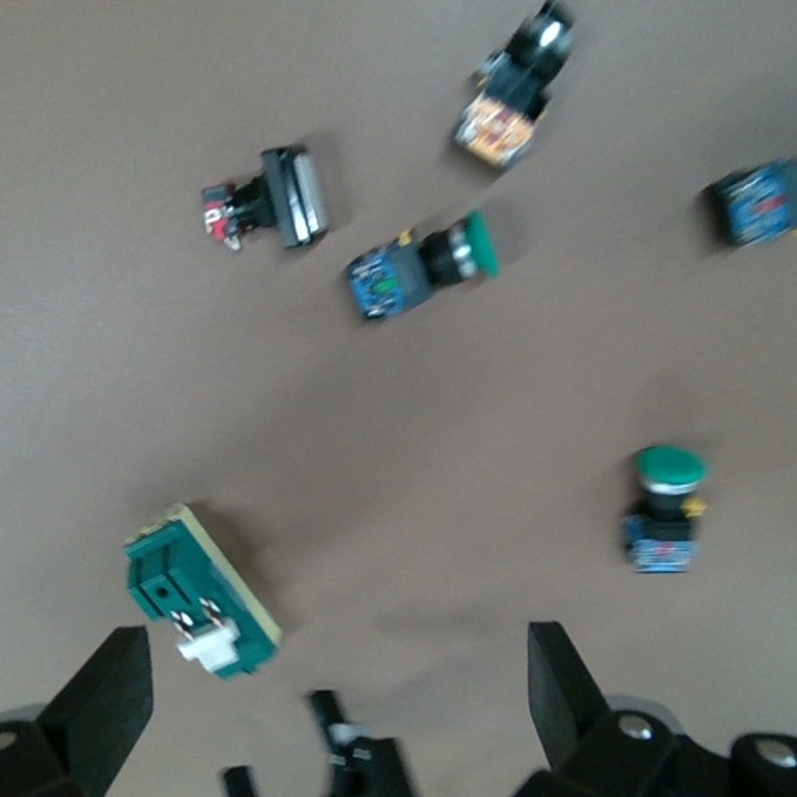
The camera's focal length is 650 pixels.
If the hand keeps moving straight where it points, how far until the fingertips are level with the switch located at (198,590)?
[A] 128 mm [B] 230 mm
[B]
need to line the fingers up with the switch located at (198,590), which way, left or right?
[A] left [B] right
[A]
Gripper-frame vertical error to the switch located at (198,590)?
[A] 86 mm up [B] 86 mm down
[B]
